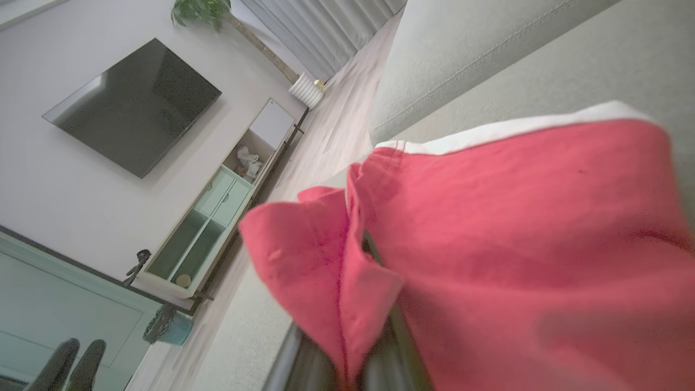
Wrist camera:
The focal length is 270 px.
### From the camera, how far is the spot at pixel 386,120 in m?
Around 0.542 metres.

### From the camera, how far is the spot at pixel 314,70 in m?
Around 3.837 metres.

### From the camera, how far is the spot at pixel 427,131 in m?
Around 0.315 metres.

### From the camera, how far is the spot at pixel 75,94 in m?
Around 1.882 metres.

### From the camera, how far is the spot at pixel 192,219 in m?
Around 2.041 metres.

